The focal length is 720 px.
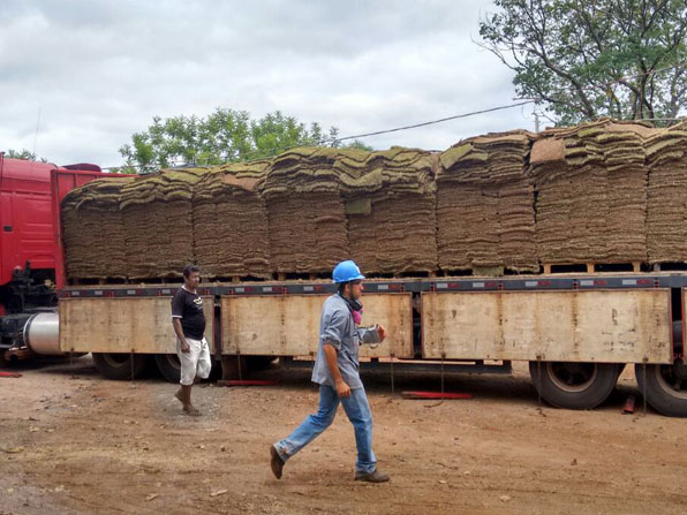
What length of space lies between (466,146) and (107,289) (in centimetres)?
654

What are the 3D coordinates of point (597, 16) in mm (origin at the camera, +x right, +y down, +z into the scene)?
(7072, -6705, 20003)

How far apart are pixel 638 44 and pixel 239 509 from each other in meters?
17.6

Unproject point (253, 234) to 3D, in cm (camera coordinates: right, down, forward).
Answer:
(-139, -35, 1104)

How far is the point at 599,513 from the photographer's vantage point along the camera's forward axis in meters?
5.25

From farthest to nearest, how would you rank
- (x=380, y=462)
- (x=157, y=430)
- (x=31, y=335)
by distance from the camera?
(x=31, y=335)
(x=157, y=430)
(x=380, y=462)

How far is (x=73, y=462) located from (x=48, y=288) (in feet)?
26.2

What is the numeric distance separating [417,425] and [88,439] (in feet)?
12.3

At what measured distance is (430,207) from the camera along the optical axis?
9838mm

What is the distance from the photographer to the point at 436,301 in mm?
9756

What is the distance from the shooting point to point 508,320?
9.31m

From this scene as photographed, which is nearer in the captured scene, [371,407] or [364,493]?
[364,493]

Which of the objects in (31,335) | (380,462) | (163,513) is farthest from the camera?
(31,335)

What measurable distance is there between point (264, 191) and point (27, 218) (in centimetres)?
566

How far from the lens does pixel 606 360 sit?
877cm

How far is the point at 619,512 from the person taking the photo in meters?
5.27

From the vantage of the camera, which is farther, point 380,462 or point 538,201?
point 538,201

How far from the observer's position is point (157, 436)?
811cm

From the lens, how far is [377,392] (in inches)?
422

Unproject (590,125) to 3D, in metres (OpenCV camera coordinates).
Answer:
(3.08, -1.65, 8.97)

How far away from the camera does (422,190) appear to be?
31.9 ft

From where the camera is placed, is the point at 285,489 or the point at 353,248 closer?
the point at 285,489

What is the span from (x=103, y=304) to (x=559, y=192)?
7685 millimetres
